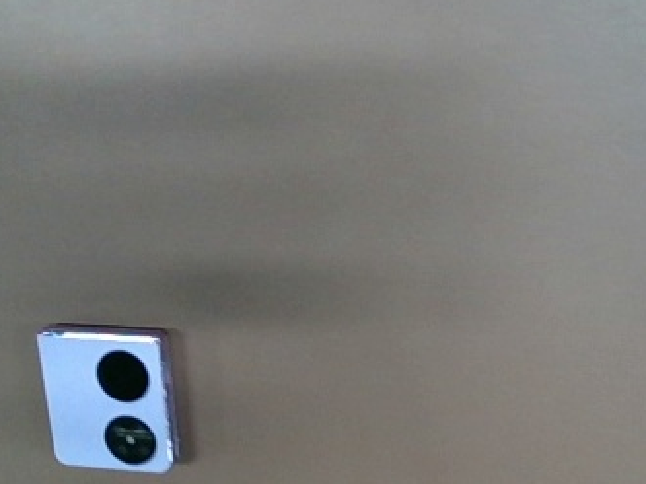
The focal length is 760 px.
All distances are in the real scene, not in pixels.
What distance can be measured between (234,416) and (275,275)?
9.1 centimetres

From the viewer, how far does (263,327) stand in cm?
41.2

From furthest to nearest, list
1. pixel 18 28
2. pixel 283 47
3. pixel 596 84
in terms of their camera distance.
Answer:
pixel 18 28 > pixel 283 47 > pixel 596 84

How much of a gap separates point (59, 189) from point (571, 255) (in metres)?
0.272

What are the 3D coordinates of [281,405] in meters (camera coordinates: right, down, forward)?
(-0.023, 0.092, 0.422)

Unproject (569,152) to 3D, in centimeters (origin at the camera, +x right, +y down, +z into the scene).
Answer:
(11.7, -4.2, 35.3)

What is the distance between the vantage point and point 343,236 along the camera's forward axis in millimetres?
389

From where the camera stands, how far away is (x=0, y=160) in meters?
0.419

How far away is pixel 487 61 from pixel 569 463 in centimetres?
21.5

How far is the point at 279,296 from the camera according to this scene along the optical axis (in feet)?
1.329

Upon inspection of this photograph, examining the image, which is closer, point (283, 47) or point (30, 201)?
point (283, 47)

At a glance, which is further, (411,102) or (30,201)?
(30,201)

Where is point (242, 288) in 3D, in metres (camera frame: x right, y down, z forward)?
(-0.043, 0.025, 0.408)

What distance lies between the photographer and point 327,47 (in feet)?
1.200

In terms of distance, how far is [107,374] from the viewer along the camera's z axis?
421 millimetres

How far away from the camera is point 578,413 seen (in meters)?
0.385

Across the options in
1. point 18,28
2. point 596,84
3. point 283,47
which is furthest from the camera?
point 18,28

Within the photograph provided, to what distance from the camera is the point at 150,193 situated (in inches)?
15.97

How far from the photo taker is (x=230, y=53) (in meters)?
0.377

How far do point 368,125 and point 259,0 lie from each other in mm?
79

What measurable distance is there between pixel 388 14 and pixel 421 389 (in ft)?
0.633

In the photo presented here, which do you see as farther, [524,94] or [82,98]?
[82,98]

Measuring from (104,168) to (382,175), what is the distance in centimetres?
14.9
